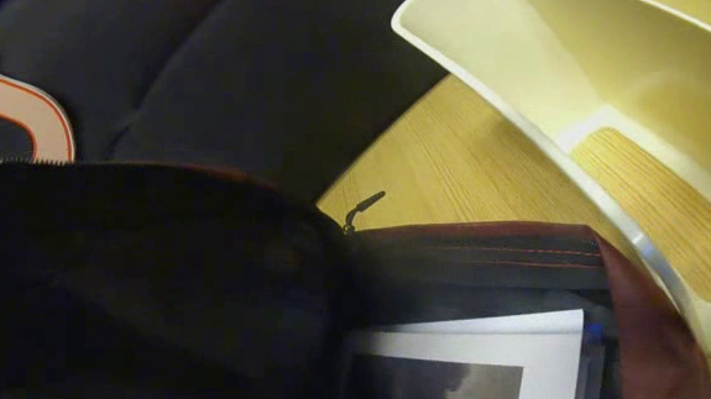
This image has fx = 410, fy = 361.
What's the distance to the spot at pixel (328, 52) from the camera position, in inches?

16.2 in.

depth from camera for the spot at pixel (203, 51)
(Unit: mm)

369 mm.

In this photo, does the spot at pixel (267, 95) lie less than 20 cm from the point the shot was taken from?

No.

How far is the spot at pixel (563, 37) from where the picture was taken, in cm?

23.3 cm.

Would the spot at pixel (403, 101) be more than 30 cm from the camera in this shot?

Yes.

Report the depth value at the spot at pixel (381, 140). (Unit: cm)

53.0 cm.

